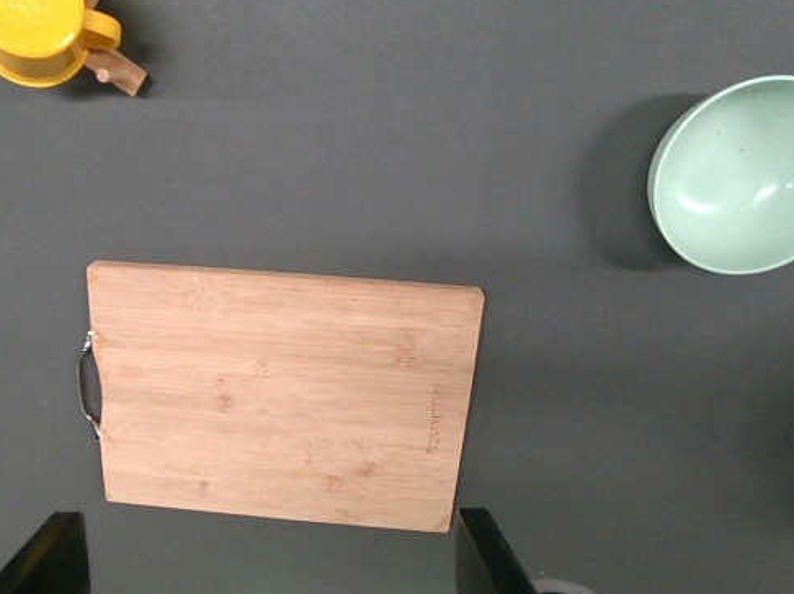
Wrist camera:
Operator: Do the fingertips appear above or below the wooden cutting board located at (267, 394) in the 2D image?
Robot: below
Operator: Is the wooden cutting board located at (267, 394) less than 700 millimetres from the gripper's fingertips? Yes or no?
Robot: yes
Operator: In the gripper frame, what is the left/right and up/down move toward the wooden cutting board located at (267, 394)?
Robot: 31 millimetres left; 44 millimetres down
